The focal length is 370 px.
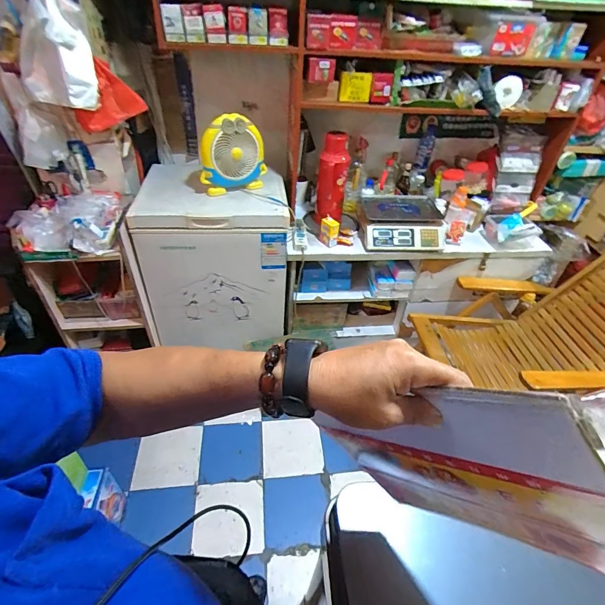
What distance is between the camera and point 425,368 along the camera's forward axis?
0.891 ft

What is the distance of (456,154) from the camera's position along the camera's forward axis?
1.719 meters

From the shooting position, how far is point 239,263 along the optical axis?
1.377 meters

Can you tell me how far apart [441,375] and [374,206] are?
4.807 feet

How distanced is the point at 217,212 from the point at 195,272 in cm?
24.4

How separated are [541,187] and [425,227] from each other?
60.3 centimetres

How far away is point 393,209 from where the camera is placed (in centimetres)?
162.5

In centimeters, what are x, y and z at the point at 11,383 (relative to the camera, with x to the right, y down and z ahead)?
(-20.9, 5.8, 26.4)

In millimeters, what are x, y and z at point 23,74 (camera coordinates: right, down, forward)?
(-845, -689, 1110)

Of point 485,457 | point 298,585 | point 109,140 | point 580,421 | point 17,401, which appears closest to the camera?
point 580,421

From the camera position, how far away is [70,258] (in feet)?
4.016

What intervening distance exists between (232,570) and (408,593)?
0.287m

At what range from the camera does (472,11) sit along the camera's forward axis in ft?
4.093

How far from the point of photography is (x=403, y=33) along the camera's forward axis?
1221 millimetres

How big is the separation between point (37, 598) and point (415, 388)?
0.920ft

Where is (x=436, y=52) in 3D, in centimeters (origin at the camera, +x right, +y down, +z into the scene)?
(46.4, -86.8, 127.3)

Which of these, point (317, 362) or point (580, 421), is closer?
point (580, 421)

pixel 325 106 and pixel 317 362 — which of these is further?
pixel 325 106

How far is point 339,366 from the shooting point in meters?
0.280

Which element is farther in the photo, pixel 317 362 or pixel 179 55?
pixel 179 55

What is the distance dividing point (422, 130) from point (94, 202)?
4.520ft

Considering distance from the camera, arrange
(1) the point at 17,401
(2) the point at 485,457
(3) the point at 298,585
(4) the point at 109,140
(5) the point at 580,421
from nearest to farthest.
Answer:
(5) the point at 580,421 → (1) the point at 17,401 → (2) the point at 485,457 → (3) the point at 298,585 → (4) the point at 109,140

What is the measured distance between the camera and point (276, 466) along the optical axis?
4.754 ft
